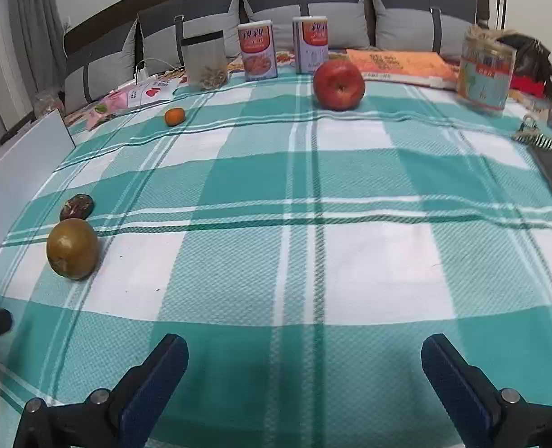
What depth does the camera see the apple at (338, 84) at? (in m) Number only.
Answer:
0.305
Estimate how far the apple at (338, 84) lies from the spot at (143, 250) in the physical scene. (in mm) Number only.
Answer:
281
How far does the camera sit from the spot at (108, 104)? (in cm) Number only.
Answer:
48.7
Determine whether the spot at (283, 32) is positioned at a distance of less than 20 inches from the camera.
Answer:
no
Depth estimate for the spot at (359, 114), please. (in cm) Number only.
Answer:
31.8
